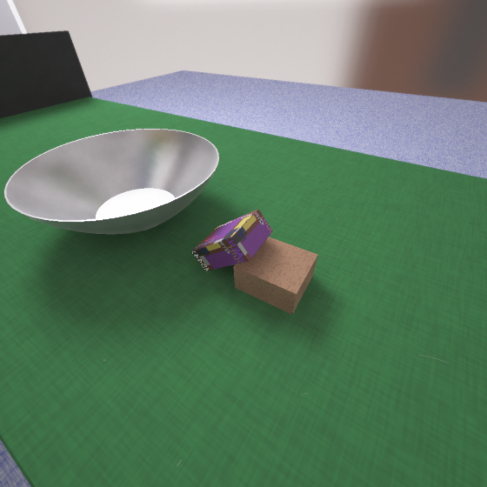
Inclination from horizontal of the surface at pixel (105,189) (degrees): 38
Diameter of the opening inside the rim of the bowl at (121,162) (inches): 9.7
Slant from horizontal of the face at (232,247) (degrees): 89
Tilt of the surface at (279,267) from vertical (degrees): 90
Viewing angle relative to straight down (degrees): 48
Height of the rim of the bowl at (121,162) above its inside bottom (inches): 2.8
